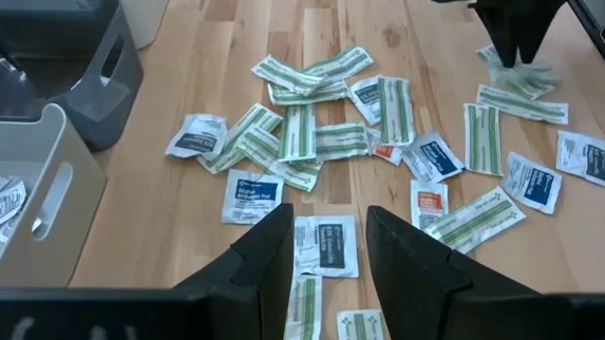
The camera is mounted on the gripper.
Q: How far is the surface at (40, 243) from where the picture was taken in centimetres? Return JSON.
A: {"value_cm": 22.6}
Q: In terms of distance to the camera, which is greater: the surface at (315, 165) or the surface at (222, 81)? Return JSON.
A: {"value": "surface at (222, 81)"}
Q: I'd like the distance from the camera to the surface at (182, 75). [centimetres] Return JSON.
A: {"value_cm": 37.9}
